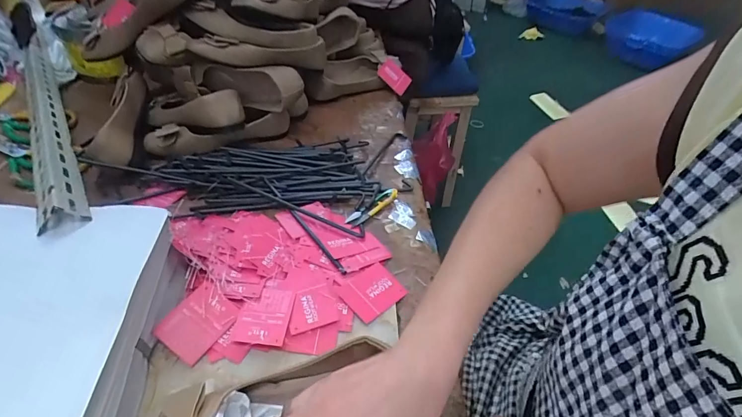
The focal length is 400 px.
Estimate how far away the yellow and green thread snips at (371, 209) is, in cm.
59.5
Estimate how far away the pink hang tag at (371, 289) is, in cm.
48.3
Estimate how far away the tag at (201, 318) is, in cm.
42.4
